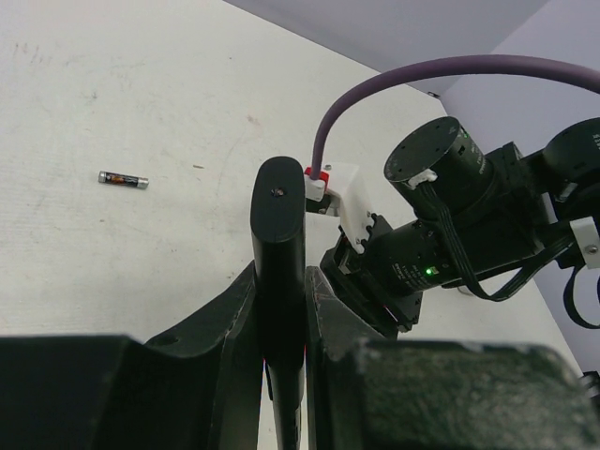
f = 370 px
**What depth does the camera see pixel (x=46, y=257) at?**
28.4 cm

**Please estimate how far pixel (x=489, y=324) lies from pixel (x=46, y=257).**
60.7 cm

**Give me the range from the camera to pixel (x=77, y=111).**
35.8 cm

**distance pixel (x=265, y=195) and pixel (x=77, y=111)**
35.2 cm

